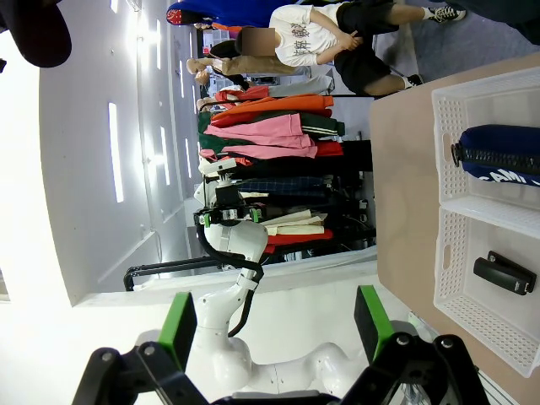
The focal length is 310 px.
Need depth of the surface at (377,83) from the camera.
~67.6 in
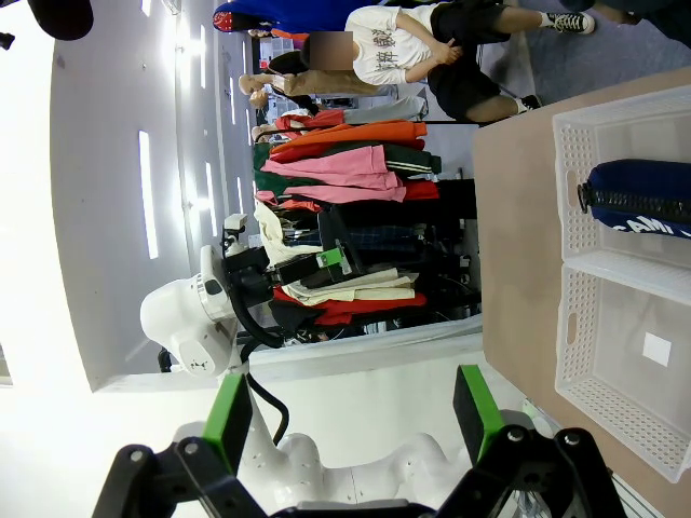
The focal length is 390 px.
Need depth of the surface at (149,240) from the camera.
~117.0 in
